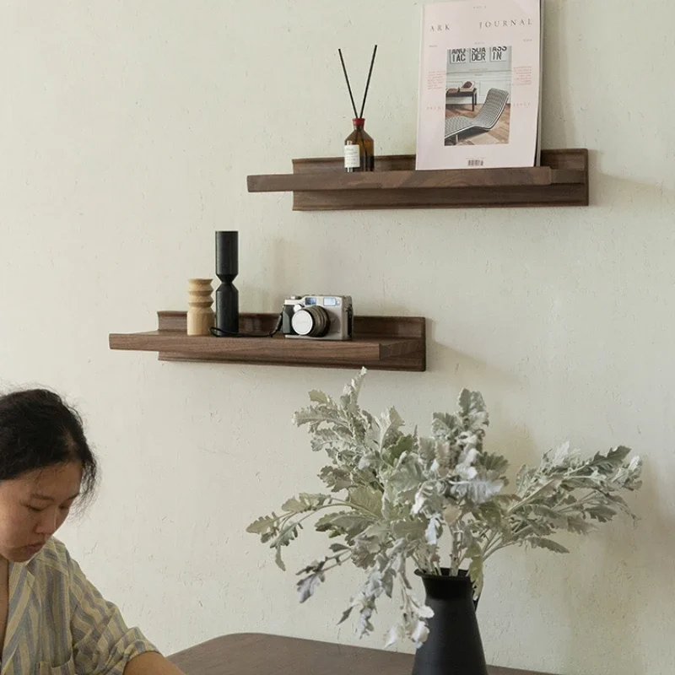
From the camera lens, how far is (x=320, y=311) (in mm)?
2018

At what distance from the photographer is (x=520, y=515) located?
1.82m

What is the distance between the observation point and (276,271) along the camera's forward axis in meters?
2.19

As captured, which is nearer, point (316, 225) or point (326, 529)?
point (326, 529)

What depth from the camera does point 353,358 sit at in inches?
76.2

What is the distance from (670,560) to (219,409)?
963mm

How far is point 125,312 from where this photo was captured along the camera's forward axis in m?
2.34

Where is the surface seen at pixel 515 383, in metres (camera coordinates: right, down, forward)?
(0.34, 0.09, 2.00)

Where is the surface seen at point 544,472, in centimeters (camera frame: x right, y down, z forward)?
(36, 24, 183)

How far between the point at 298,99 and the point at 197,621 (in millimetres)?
1150

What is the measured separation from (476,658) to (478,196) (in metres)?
0.84

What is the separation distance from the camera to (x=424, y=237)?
6.76 ft

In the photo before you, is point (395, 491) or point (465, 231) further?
point (465, 231)

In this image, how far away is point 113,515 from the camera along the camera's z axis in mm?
2393

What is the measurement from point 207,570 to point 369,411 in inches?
20.9

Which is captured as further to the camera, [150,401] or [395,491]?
[150,401]

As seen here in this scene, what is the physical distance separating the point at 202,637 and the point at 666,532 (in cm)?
102

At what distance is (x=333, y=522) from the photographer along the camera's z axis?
1780mm

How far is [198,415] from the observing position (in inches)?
89.9

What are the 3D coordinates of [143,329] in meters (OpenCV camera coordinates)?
(-0.43, -0.02, 2.32)

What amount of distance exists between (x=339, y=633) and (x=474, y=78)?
1.14 meters
